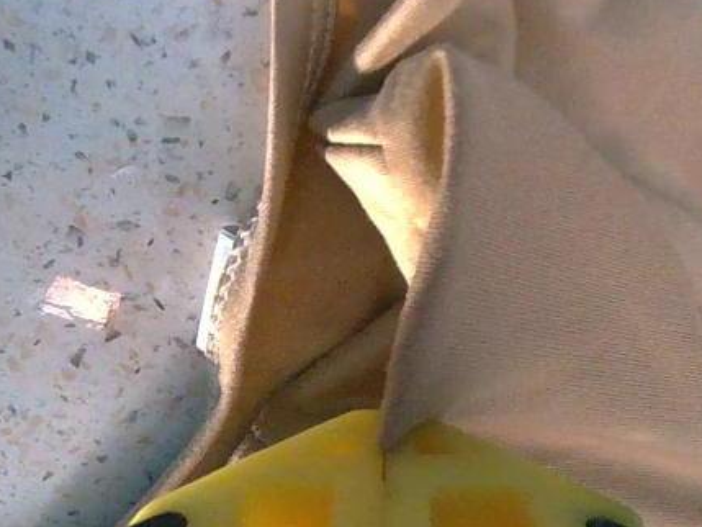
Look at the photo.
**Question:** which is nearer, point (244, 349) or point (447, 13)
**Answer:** Point (447, 13)

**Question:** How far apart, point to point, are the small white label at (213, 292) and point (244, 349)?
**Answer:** 1.3 cm

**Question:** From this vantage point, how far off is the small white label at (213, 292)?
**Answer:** 12.7 cm

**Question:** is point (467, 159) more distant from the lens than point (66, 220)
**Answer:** No

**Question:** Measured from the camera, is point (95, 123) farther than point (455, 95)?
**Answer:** Yes

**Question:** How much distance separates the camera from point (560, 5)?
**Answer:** 11.0 cm

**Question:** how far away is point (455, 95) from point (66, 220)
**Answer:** 7.9 cm

